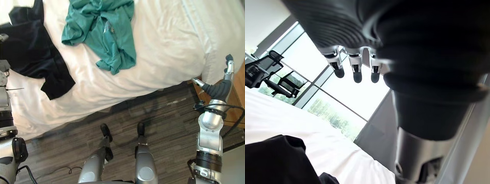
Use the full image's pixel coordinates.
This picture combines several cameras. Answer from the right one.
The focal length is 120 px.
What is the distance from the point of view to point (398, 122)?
67mm

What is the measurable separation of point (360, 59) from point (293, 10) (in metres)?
0.11

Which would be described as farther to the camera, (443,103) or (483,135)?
(483,135)

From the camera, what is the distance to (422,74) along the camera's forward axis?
4.9cm

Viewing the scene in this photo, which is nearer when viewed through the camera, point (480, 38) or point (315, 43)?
point (480, 38)

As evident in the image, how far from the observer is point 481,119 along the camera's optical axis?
1094mm

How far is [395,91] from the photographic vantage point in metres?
0.06

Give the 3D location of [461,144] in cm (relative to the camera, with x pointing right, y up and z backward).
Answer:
(92.1, -48.9, -117.4)

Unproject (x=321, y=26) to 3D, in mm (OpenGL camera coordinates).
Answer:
(-30, 43, -72)

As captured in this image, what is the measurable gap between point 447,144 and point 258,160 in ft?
0.35

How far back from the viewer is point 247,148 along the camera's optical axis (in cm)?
7.1

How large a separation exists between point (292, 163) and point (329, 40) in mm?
86

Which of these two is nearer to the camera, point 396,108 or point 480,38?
point 480,38

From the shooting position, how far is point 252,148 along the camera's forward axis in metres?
0.07

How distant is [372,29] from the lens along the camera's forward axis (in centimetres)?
5.9

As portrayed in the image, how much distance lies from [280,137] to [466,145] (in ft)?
5.02

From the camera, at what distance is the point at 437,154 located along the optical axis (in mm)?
61

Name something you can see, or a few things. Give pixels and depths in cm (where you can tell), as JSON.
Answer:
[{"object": "black fabric", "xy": [279, 161], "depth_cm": 7.0}, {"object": "window", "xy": [348, 99]}]
